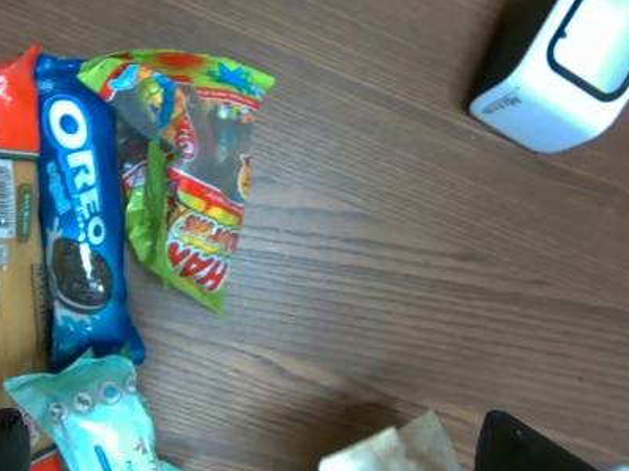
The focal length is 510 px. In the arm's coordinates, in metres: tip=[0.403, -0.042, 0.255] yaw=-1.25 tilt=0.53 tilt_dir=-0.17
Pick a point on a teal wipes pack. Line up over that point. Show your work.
Teal wipes pack: at (84, 404)
Where the gripper would land: (141, 310)
Error right in the picture ≈ -0.035 m
Error up in the picture ≈ -0.048 m
Picture right, in the arm's axes = (cos(yaw), sin(yaw)) = (cos(-1.25), sin(-1.25)) = (0.315, -0.949)
Picture up, in the arm's axes = (-sin(yaw), cos(yaw)) = (0.949, 0.315)
Move = error right * picture right + error up * picture up = -0.035 * (0.315, -0.949) + (-0.048) * (0.949, 0.315) = (-0.057, 0.018) m
Goal = tip + move = (0.403, -0.042) + (-0.057, 0.018) = (0.346, -0.024) m
Length of the move = sqrt((-0.057)^2 + 0.018^2) = 0.060 m
Already lined up (within 0.02 m)? 0.060 >= 0.02, so no
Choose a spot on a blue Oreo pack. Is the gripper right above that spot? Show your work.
Blue Oreo pack: at (78, 170)
Where the gripper would land: (141, 310)
Error right in the picture ≈ -0.040 m
Error up in the picture ≈ 0.087 m
Picture right, in the arm's axes = (cos(yaw), sin(yaw)) = (cos(-1.25), sin(-1.25)) = (0.315, -0.949)
Picture up, in the arm's axes = (-sin(yaw), cos(yaw)) = (0.949, 0.315)
Move = error right * picture right + error up * picture up = -0.040 * (0.315, -0.949) + 0.087 * (0.949, 0.315) = (0.070, 0.065) m
Goal = tip + move = (0.403, -0.042) + (0.070, 0.065) = (0.473, 0.023) m
Length of the move = sqrt(0.070^2 + 0.065^2) = 0.096 m
Lined up (within 0.02 m)? 0.096 >= 0.02, so no
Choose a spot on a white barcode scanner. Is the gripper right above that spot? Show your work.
White barcode scanner: at (593, 21)
Where the gripper would land: (141, 310)
Error right in the picture ≈ 0.298 m
Error up in the picture ≈ 0.201 m
Picture right, in the arm's axes = (cos(yaw), sin(yaw)) = (cos(-1.25), sin(-1.25)) = (0.315, -0.949)
Picture up, in the arm's axes = (-sin(yaw), cos(yaw)) = (0.949, 0.315)
Move = error right * picture right + error up * picture up = 0.298 * (0.315, -0.949) + 0.201 * (0.949, 0.315) = (0.285, -0.219) m
Goal = tip + move = (0.403, -0.042) + (0.285, -0.219) = (0.688, -0.261) m
Length of the move = sqrt(0.285^2 + (-0.219)^2) = 0.359 m
Lined up (within 0.02 m)? 0.359 >= 0.02, so no
